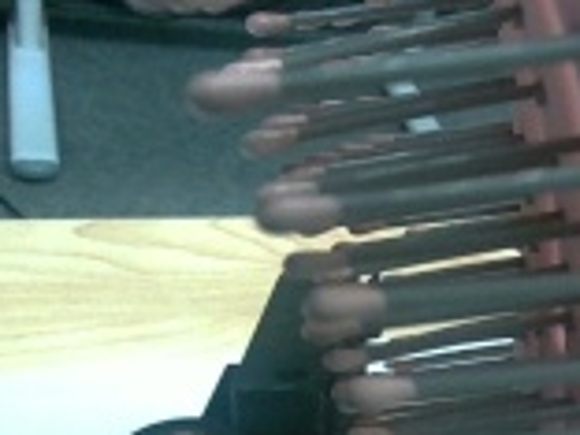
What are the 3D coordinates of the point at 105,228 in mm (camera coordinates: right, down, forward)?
(-73, 5, 345)

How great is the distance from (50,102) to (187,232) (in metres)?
1.140

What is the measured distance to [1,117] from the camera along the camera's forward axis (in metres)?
1.423

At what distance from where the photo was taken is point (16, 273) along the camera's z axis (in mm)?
315

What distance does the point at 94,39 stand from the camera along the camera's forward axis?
1.675 m

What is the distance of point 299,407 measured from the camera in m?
0.081

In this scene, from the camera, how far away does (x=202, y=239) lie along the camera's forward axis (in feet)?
1.155

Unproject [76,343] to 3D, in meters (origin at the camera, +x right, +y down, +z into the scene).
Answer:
(-0.073, 0.045, 0.292)

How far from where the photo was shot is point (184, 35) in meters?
1.774

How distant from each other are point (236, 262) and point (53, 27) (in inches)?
56.82

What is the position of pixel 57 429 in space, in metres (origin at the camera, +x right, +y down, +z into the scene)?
(-0.067, 0.062, 0.242)

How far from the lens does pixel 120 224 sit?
34.9cm

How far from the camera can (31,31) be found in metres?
1.532

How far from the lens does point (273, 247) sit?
355mm
